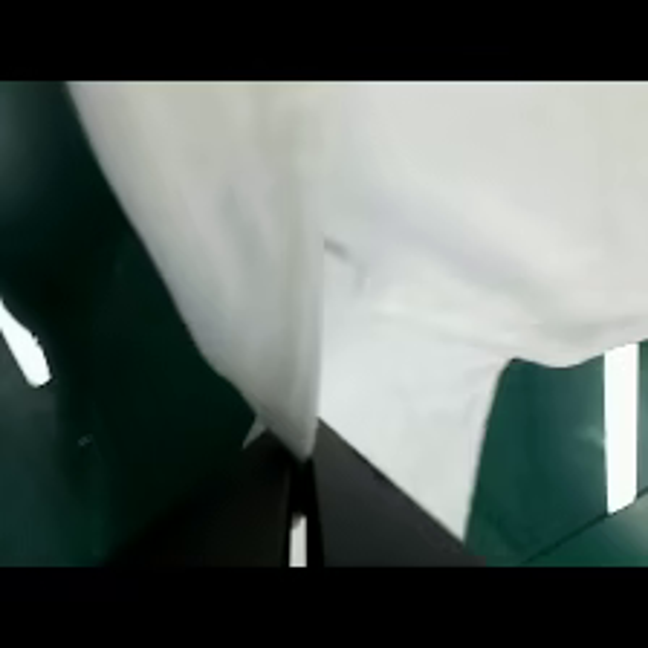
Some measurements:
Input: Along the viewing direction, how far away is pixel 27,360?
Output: Maybe 0.268 m.
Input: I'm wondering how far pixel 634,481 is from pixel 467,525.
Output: approx 0.116 m
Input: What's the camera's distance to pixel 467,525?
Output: Approximately 0.378 m.
